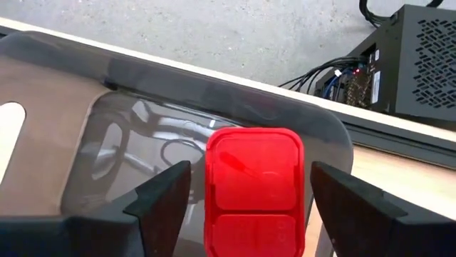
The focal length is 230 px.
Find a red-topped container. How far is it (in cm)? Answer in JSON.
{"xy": [254, 187], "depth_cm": 10.3}
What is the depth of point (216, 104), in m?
0.173
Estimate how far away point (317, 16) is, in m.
1.135
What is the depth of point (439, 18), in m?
0.548
